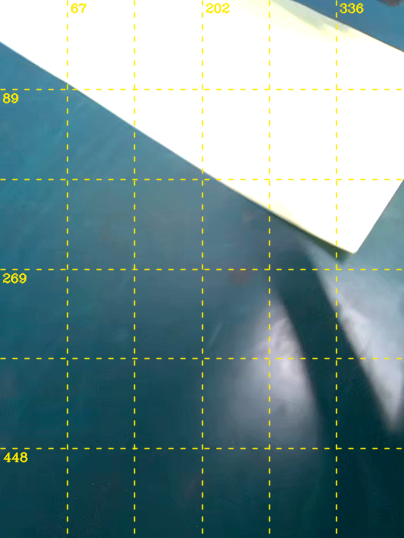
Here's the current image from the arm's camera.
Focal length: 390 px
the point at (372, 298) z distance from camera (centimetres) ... 10.5
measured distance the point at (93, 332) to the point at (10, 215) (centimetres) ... 3.3
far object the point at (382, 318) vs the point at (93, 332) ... point at (382, 318)
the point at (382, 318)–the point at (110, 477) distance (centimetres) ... 6.8
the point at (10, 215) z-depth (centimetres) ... 8.7
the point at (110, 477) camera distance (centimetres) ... 6.8
